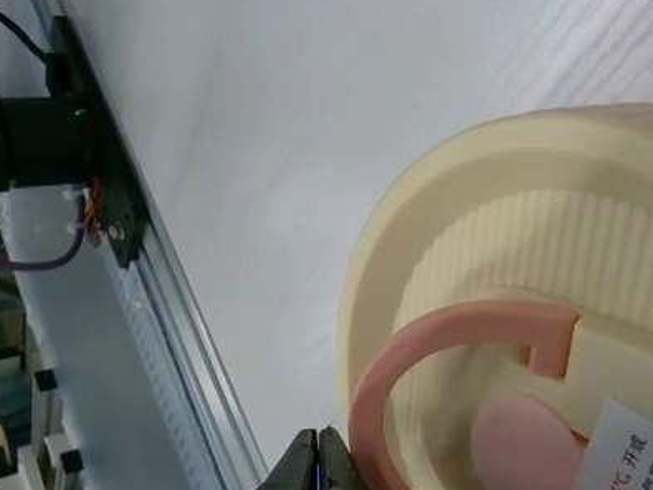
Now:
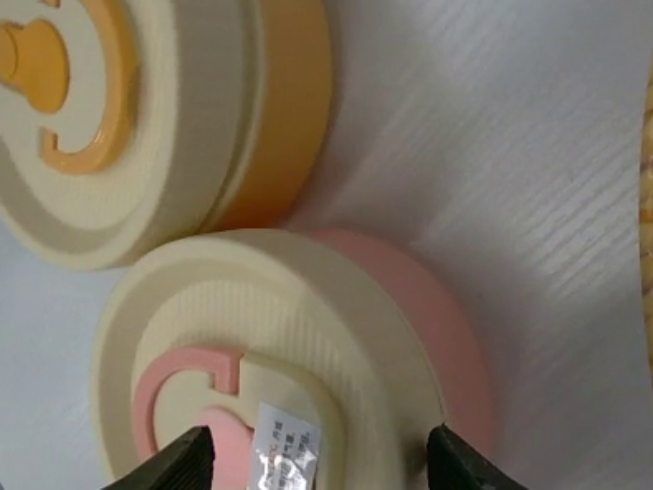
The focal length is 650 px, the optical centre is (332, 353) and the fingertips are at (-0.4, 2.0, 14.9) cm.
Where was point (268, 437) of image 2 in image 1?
[615, 459]
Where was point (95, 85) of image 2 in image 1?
out of view
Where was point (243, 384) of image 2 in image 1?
[577, 366]
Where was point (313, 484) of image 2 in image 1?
out of view
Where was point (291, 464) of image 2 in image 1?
out of view
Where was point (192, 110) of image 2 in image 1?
out of view
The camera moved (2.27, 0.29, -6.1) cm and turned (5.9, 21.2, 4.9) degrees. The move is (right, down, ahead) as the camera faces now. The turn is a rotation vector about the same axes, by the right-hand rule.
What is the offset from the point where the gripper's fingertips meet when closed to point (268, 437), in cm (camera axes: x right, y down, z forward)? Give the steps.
In image 1: (615, 459)
Lens distortion: small
Corrected for the turn = (615, 459) rotated by (-5.9, -21.2, -4.9) degrees = (371, 504)
Parallax in x = 371 - 268 = 103 px
Pixels from centre = 371 - 332 = 39 px
Depth = (focal length × move right - pixels from centre × move ahead) / parallax = (650 × 2.27 - 39 × (-6.1)) / 103 = (1475.5 - (-237.9)) / 103 = 1713.4 / 103 = 16.6 cm
Right of the camera = (x - centre x) × depth / focal length = (268 - 332) × 16.6 / 650 = -1.6 cm
Down from the camera = (y - centre y) × depth / focal length = (437 - 353) × 16.6 / 650 = 2.1 cm
Offset = (right, down, depth) - fingertips = (-1.6, 2.1, 16.6) - (-0.4, 2.0, 14.9) = (-1.2, 0.1, 1.7) cm
Between the fingers? maybe
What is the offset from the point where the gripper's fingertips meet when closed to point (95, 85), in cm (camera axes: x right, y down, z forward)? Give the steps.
In image 1: out of view, so can't triangulate
Depth ≈ 17.2 cm
Right of the camera = (x - centre x) × depth / focal length = (95 - 332) × 17.2 / 650 = -6.3 cm
Down from the camera = (y - centre y) × depth / focal length = (85 - 353) × 17.2 / 650 = -7.1 cm
Offset = (right, down, depth) - fingertips = (-6.3, -7.1, 17.2) - (-0.4, 2.0, 14.9) = (-5.9, -9.1, 2.3) cm
Between the fingers? no
